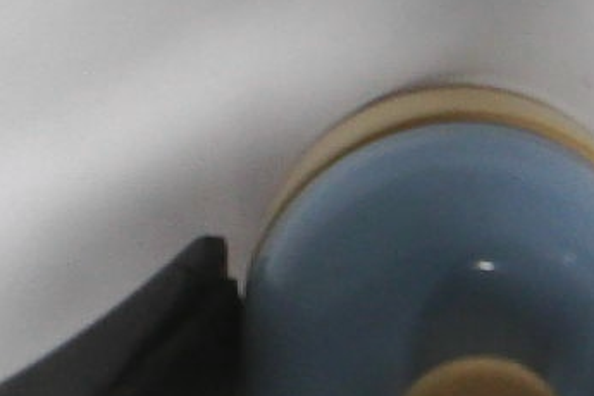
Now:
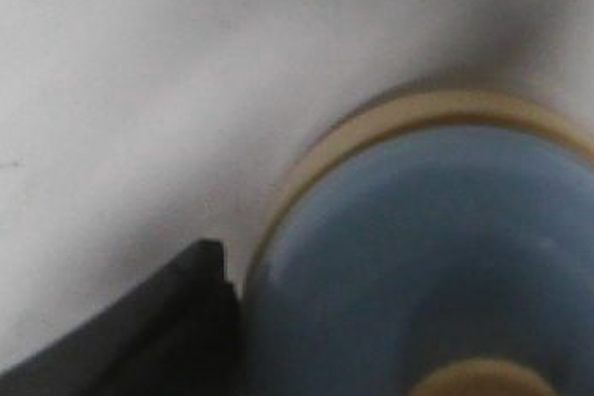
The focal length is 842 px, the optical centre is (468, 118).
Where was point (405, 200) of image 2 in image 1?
moved
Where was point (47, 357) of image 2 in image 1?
on the gripper
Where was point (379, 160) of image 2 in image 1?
moved
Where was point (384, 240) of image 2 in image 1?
moved
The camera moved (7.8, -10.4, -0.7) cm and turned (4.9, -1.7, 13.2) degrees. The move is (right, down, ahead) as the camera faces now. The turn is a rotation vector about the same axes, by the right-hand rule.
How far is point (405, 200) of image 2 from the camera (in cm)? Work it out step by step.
Match in image 1: it moved, so can't triangulate
Depth by eye ≈ 10.1 cm
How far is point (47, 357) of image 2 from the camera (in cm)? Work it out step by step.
Match in image 1: it moves with the camera, so can't triangulate
Depth by eye ≈ 8.4 cm
